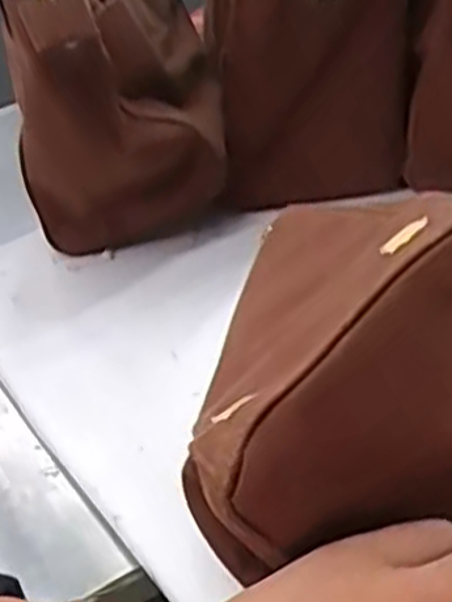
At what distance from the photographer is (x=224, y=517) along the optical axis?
0.27 metres

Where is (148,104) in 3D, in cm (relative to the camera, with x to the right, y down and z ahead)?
(-5.0, -12.6, 60.7)

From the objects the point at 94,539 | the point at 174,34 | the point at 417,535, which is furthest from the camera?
the point at 174,34

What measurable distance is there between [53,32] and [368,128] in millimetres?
212

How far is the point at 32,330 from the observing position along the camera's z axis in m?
0.58

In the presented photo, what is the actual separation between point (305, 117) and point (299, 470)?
1.196 ft

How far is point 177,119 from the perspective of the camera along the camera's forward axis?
58.1 cm

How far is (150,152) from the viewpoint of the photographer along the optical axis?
1.983ft

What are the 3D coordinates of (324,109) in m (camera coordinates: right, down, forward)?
(0.060, -0.118, 0.589)

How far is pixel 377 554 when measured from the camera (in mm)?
269

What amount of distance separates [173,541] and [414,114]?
1.018 ft

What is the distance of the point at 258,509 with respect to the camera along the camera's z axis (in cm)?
26.7

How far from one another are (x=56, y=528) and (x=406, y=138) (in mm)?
329

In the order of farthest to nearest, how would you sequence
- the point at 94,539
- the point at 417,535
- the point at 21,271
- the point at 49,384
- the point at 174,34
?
the point at 174,34, the point at 21,271, the point at 49,384, the point at 94,539, the point at 417,535

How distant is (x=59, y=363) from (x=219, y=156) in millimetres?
165

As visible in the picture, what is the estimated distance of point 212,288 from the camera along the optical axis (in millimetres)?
556

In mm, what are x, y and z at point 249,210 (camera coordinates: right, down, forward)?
(15, -60, 629)

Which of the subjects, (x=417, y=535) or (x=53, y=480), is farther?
(x=53, y=480)

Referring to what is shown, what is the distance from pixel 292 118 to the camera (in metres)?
0.60

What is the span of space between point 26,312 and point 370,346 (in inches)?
14.32

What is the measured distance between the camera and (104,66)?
543 millimetres

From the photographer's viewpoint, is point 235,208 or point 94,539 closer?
point 94,539

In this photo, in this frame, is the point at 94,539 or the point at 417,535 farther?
the point at 94,539
